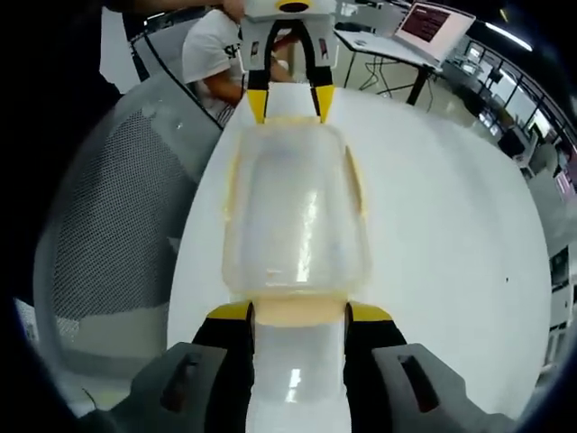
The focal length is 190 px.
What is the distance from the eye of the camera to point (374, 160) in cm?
28.9

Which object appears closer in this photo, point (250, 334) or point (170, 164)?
point (250, 334)

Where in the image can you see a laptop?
(437, 23)

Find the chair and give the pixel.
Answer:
(116, 225)

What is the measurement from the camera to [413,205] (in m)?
0.254

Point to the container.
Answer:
[296,216]

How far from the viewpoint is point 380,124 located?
13.34 inches

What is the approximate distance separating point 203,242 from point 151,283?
0.334 feet

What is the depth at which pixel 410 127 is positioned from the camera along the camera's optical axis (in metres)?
0.350

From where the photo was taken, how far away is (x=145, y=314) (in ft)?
0.556

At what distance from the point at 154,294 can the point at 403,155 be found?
1.519 feet

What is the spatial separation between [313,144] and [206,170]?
17.3 centimetres

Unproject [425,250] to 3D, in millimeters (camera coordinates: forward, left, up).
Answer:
(222, -183, -43)

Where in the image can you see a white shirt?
(212, 54)

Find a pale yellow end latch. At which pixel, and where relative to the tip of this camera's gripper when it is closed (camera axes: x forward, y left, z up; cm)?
(297, 311), offset (-1.3, 1.1, -0.5)

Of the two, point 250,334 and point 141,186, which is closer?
point 250,334

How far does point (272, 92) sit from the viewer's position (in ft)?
1.252

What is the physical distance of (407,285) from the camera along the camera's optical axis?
202mm

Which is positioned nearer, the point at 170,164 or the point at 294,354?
the point at 294,354

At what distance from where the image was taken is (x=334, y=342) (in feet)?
0.571

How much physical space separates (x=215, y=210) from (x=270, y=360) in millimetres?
196

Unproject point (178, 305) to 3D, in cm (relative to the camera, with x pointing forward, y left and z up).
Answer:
(18.3, 14.2, -10.4)
